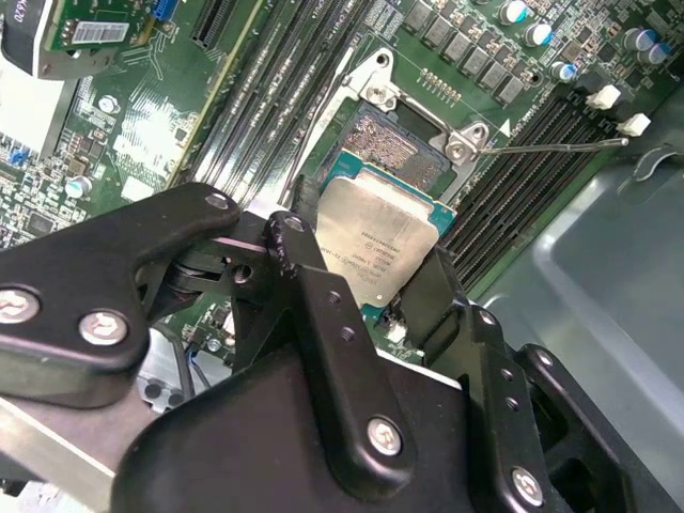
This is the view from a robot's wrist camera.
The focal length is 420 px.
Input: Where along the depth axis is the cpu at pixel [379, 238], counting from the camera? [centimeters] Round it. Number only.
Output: 14
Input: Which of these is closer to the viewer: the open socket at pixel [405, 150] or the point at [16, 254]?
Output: point at [16, 254]
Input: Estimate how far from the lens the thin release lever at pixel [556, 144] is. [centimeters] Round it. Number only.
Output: 20
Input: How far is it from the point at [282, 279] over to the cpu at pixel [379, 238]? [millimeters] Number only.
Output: 57
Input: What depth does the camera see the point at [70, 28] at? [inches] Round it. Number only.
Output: 5
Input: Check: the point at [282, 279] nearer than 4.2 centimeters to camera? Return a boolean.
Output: false
